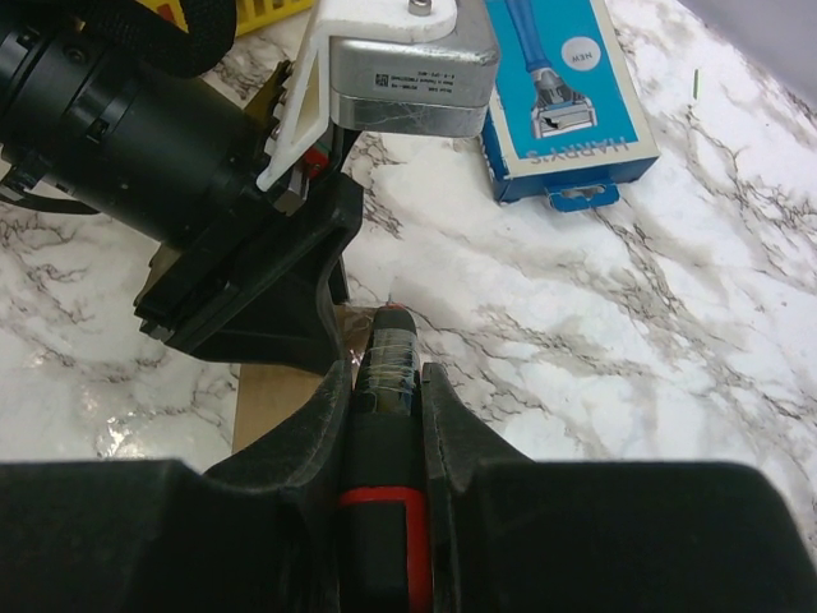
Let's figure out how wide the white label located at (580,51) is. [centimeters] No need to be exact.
3 centimeters.
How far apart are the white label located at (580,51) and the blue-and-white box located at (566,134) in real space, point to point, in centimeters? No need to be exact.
7 centimeters.
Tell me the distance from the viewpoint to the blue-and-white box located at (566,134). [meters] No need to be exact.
0.35 meters.
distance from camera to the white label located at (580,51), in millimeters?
369 millimeters.
